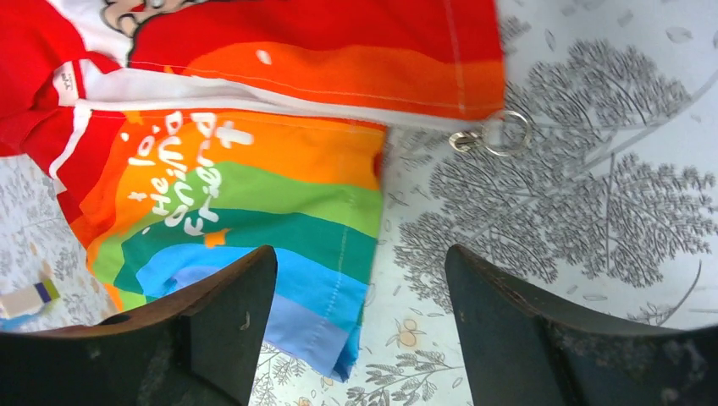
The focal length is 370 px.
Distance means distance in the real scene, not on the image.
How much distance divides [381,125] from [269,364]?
230mm

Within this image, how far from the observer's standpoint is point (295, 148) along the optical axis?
0.220 meters

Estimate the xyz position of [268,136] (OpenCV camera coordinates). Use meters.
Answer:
(-0.058, -0.044, 0.227)

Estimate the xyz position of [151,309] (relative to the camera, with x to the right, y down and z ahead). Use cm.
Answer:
(-4.8, 2.3, 8.3)

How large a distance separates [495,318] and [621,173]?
0.103m

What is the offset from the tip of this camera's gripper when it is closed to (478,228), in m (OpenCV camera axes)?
(0.061, -0.007, 0.039)

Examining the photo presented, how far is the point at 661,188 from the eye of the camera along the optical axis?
14.6 centimetres

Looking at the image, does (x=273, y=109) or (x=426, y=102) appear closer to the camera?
(x=426, y=102)

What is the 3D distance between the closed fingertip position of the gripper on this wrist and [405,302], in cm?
8.9

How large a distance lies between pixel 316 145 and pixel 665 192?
0.166m

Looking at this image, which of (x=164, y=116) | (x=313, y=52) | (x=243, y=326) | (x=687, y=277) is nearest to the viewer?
(x=243, y=326)

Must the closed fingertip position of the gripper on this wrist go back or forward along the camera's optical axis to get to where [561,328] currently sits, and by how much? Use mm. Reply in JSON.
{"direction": "back", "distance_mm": 84}

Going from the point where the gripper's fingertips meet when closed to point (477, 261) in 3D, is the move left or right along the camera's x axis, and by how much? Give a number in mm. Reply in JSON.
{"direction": "right", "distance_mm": 38}

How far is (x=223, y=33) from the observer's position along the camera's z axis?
21.8cm

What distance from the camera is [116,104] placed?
0.307 meters

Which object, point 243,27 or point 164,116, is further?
point 164,116

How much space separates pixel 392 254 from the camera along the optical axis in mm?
220

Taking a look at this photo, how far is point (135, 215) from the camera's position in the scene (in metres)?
0.338

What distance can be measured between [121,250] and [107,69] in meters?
0.155

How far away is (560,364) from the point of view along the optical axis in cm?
6.3

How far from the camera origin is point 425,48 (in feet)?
0.544

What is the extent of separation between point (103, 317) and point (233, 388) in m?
0.491

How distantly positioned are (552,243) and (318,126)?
0.137 metres

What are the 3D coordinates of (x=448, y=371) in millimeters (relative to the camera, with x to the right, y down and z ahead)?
(52, 100, 222)

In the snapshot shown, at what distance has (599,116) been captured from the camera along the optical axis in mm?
150

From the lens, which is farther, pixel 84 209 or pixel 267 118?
pixel 84 209

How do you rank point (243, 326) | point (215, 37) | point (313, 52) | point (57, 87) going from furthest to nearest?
point (57, 87), point (215, 37), point (313, 52), point (243, 326)
